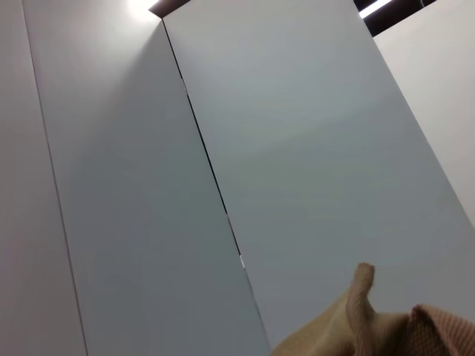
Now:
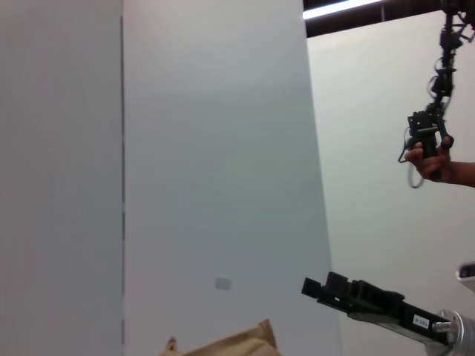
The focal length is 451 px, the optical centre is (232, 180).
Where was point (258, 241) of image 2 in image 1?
[405, 277]
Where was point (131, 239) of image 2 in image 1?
[266, 310]
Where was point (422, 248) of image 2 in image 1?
out of view
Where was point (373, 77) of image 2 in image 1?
[440, 62]
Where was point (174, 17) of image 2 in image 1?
[239, 77]
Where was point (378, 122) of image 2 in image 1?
[463, 105]
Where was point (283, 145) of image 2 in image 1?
[395, 166]
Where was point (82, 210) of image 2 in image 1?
[212, 294]
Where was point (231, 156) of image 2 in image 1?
[341, 194]
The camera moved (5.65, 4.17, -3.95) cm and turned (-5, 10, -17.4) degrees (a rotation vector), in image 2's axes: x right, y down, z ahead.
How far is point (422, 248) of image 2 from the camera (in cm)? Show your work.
Match in image 1: out of view, so can't triangulate
Estimated depth ≈ 223.4 cm
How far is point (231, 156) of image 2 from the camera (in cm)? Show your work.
Match in image 1: (341, 194)
Lens distortion: small
Without the rotation = (341, 194) rotated by (5, -10, 17.4) degrees = (258, 175)
Shift in x = 258 - 231 = 27 px
Pixels from centre = 258 - 232 = 26 px
Depth = (focal length × move right - pixels from centre × move ahead) / shift = (451 × 5.65 - 26 × (-3.95)) / 27 = (2548.15 - (-102.7)) / 27 = 2650.85 / 27 = 98.2 cm
